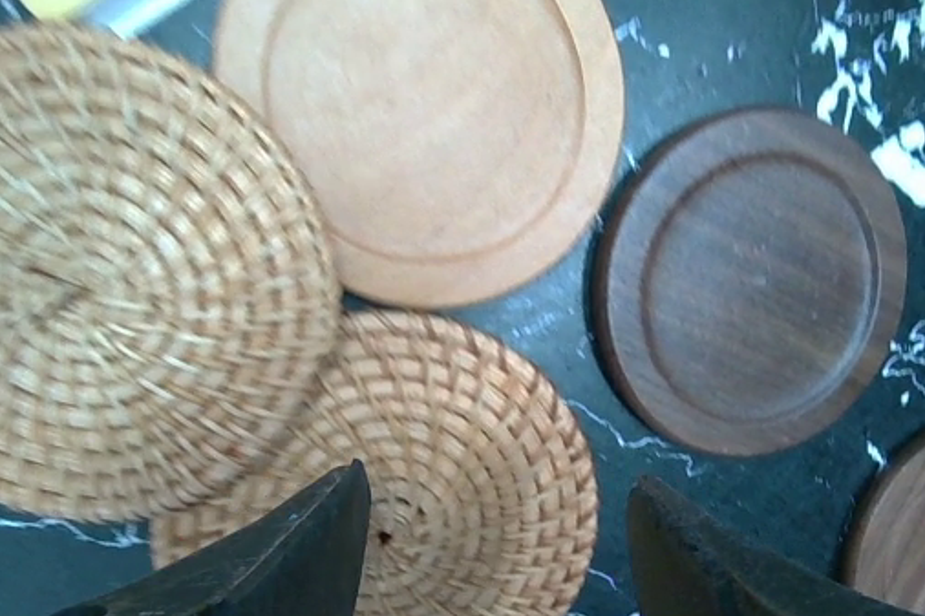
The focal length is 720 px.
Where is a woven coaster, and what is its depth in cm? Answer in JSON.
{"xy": [136, 293], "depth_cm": 14.4}
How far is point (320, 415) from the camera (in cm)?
16.3
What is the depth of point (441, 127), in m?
0.15
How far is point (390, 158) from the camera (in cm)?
15.4
